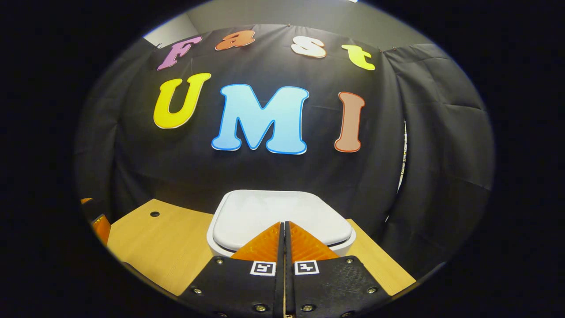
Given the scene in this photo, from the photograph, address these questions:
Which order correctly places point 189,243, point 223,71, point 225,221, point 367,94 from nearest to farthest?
point 225,221, point 189,243, point 223,71, point 367,94

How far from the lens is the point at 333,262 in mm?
63

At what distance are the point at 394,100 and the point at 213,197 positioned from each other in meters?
1.06

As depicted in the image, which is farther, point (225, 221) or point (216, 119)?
point (216, 119)

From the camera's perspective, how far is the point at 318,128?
505 millimetres

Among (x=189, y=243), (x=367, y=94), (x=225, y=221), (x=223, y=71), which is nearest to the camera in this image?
(x=225, y=221)

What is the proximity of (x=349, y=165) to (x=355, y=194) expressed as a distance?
0.20m

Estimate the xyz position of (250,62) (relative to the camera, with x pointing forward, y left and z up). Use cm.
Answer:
(43.7, 14.2, 48.4)

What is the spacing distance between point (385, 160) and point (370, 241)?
1.469ft

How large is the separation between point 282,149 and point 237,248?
0.40 meters

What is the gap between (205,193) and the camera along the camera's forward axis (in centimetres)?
51.4

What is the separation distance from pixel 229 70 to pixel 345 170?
28.02 inches

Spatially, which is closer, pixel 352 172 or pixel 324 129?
pixel 324 129

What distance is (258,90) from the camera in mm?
455

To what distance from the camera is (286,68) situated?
1.496ft

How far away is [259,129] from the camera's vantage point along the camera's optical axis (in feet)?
1.51

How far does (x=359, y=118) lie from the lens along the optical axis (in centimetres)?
52.6

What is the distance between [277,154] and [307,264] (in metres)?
0.44

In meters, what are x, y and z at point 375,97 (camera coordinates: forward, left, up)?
(0.518, -0.455, 0.372)

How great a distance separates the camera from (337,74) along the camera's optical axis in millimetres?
480

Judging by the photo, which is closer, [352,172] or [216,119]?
[216,119]

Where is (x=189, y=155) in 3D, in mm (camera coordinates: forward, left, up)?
(463, 376, 35)

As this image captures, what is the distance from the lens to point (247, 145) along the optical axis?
18.50 inches
